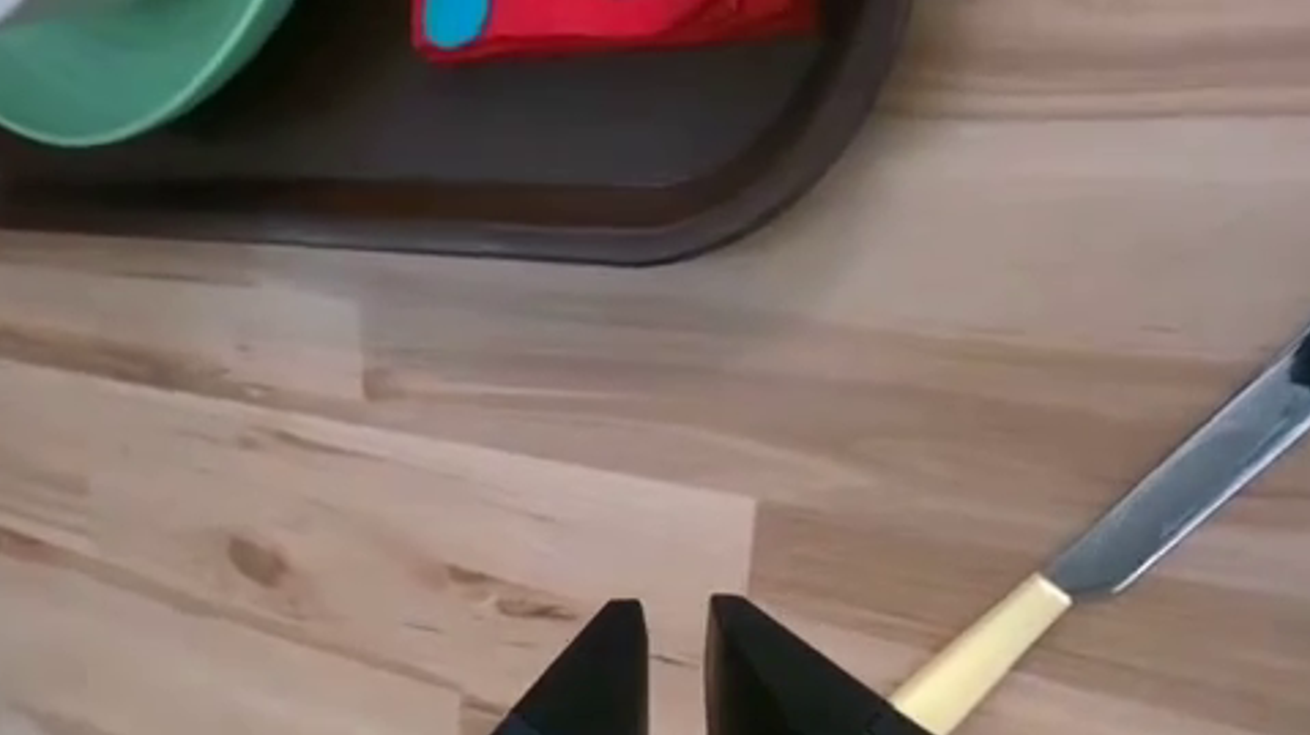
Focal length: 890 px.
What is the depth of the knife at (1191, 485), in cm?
19.2
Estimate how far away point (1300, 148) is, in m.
0.179
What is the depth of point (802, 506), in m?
0.246
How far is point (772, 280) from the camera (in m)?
0.236
